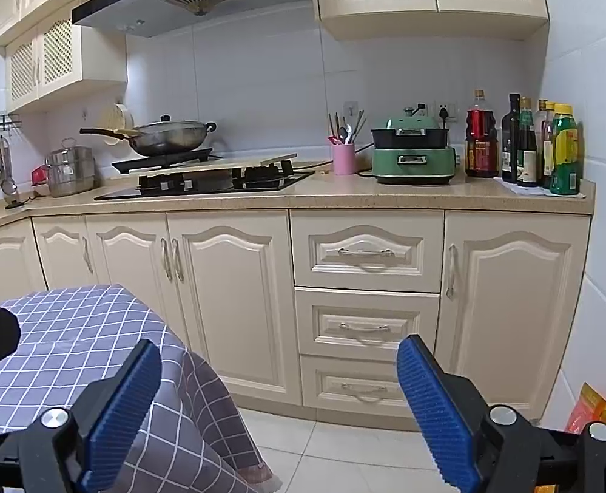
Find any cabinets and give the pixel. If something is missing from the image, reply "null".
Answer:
x=228, y=294
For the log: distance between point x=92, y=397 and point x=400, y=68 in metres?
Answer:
1.467
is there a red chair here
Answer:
No.
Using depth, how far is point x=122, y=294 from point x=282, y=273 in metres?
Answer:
0.515
